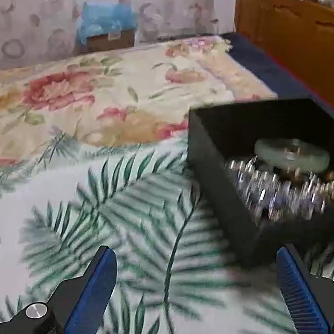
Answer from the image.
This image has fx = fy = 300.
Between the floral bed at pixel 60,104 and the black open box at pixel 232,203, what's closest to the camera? the black open box
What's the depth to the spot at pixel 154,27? ~1.949 meters
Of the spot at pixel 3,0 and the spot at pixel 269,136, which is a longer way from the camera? the spot at pixel 3,0
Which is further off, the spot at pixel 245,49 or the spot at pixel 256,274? the spot at pixel 245,49
